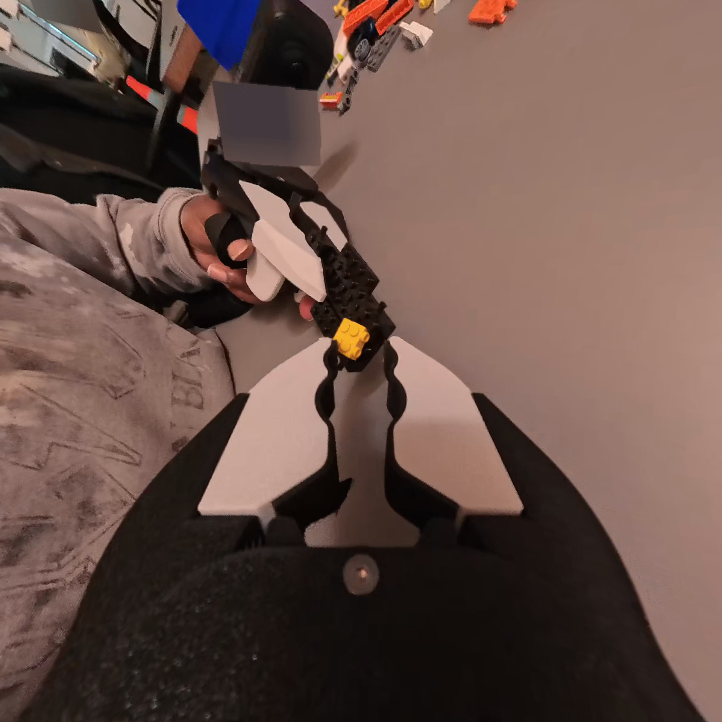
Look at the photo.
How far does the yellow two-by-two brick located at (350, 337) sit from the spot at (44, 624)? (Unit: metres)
About 0.218 m.
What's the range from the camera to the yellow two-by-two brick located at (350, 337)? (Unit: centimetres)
Estimated at 14.3 cm.
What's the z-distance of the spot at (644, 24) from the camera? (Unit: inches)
Estimated at 5.4 in.
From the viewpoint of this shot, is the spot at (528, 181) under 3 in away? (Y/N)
N.
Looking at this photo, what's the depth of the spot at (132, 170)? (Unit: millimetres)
It's 870 mm away.
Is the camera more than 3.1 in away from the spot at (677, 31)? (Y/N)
Y.
